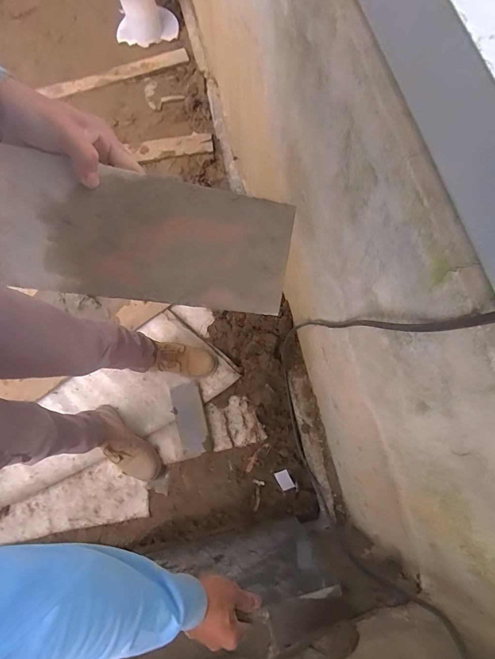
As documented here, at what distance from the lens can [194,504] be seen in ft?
3.644

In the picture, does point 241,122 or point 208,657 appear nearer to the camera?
point 208,657

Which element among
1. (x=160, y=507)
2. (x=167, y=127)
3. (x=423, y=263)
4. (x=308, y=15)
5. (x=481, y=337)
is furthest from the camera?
(x=167, y=127)

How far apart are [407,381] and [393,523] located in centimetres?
38.5

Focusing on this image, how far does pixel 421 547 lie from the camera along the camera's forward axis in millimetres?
574

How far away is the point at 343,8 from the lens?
42.2cm

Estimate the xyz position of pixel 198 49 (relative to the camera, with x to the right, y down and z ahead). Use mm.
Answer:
(-236, -1340, 1769)

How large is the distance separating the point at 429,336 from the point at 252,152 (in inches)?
42.77

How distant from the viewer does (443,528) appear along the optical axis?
0.471 metres

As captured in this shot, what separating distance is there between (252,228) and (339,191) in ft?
0.770

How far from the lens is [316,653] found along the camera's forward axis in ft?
1.526

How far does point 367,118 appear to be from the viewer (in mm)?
419

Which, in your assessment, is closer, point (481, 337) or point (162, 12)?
point (481, 337)

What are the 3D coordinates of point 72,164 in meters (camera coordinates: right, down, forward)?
(-0.162, -0.151, 0.333)

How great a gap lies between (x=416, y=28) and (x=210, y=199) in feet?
0.839

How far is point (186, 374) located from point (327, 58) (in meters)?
0.928

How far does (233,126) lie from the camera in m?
1.364

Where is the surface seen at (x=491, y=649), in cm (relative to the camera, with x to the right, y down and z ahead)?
(30.6, 40.4, 40.5)

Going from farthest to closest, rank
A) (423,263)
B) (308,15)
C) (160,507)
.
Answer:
(160,507), (308,15), (423,263)

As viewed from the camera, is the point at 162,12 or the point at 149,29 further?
the point at 162,12

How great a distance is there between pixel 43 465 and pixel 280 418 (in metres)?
0.789

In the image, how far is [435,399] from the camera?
412 mm

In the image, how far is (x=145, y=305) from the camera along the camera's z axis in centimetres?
129.9
